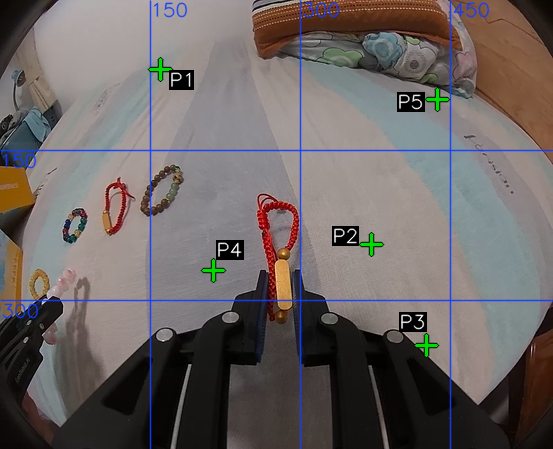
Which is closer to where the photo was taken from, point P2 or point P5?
Point P2.
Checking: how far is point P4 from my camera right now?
6.3 inches.
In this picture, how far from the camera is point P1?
23.7 inches.
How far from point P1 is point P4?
36.6 inches.
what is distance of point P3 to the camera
4.6 inches.
